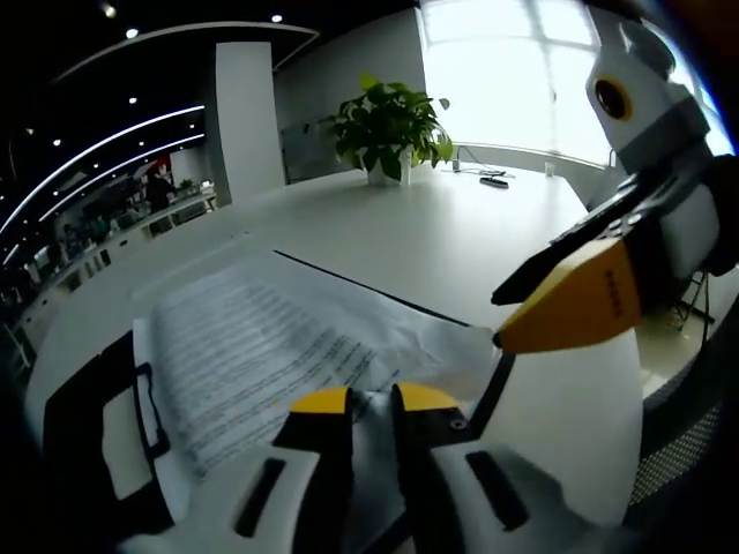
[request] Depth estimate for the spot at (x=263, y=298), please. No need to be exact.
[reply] 8 inches
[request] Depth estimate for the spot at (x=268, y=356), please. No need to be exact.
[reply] 6 inches
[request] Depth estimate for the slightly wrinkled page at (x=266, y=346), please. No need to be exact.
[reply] 6 inches
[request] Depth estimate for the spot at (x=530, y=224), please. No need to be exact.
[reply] 14 inches
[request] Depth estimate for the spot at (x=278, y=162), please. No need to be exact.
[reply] 101 inches
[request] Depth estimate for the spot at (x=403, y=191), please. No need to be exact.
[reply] 24 inches
